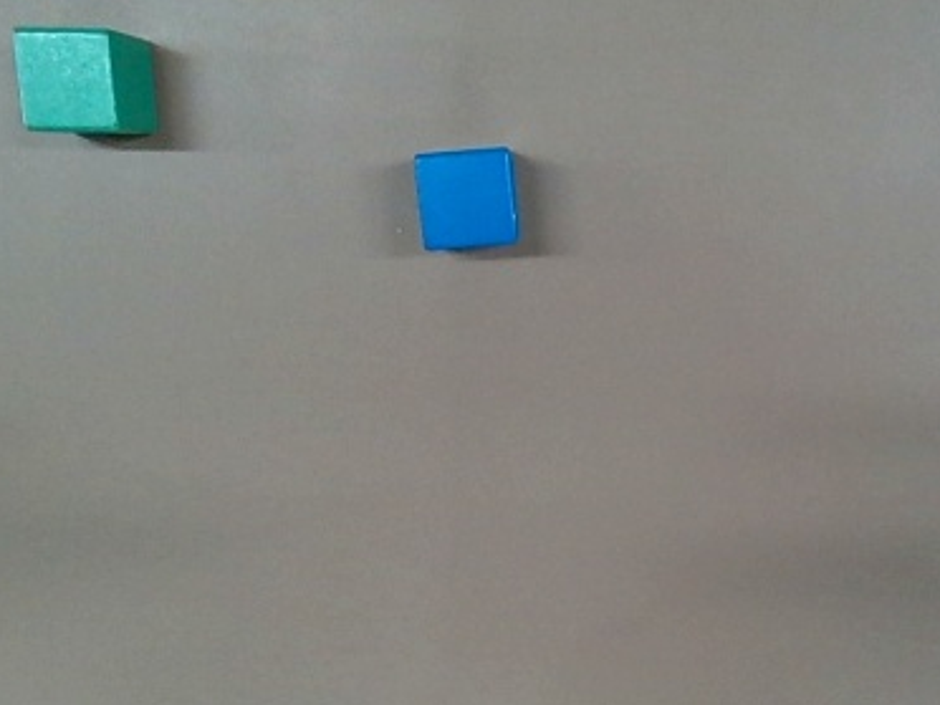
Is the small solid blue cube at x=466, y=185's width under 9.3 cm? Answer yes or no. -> Yes
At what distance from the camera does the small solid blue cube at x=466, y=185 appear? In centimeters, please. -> The estimated depth of the small solid blue cube at x=466, y=185 from the camera is 50.8 cm.
